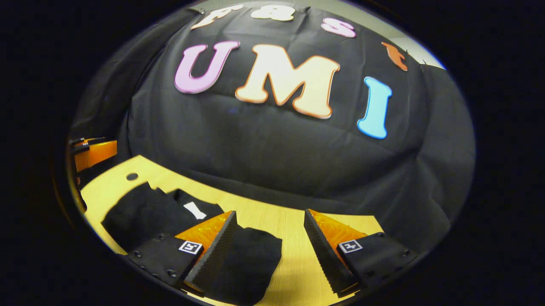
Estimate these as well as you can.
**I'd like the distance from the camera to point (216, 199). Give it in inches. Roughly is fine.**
15in.

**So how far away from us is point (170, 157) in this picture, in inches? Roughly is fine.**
20in.

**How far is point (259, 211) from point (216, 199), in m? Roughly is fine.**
0.13m.

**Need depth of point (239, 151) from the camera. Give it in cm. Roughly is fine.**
51cm.

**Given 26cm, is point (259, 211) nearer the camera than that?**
No.

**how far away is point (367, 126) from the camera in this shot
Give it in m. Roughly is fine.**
0.45m.

